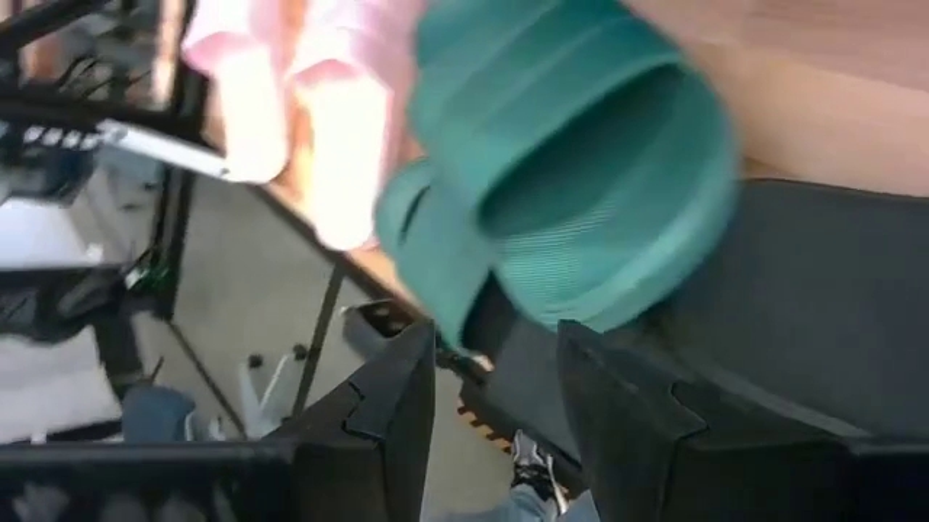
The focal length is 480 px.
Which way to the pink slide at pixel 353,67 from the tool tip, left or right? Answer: left
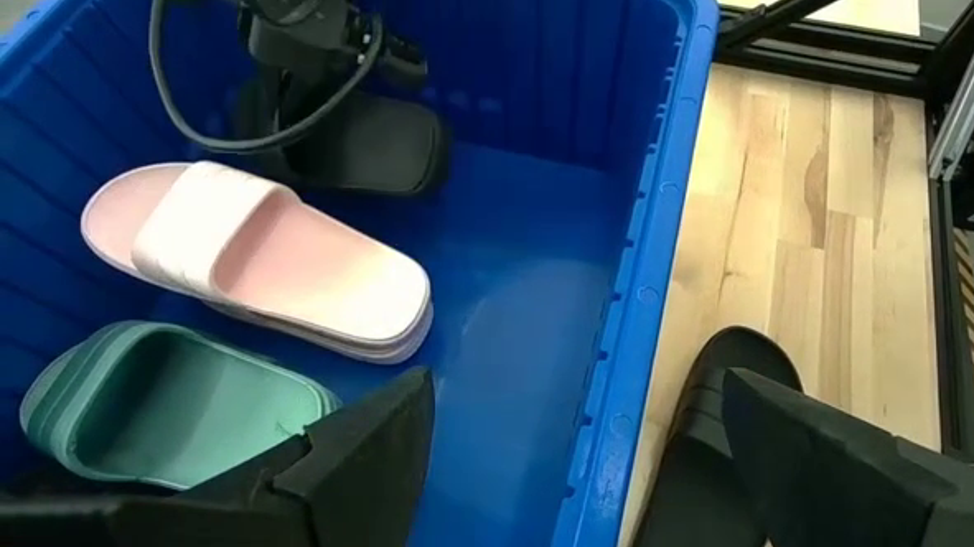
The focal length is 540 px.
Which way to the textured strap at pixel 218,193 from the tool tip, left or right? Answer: left
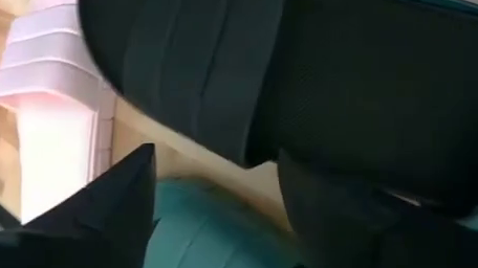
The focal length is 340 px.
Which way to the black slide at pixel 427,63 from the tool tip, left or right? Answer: right
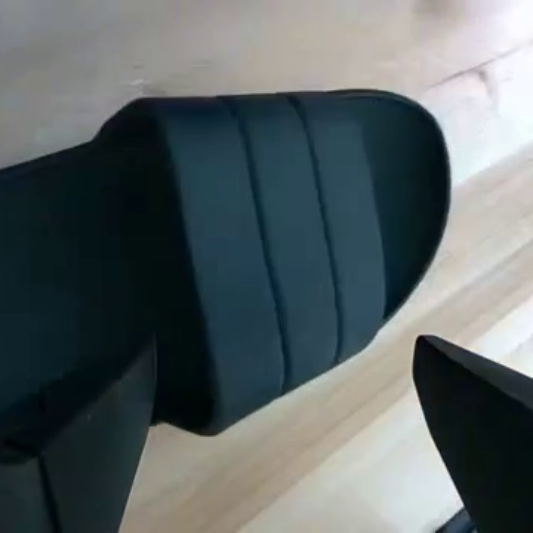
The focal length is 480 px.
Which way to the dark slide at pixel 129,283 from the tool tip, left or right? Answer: left
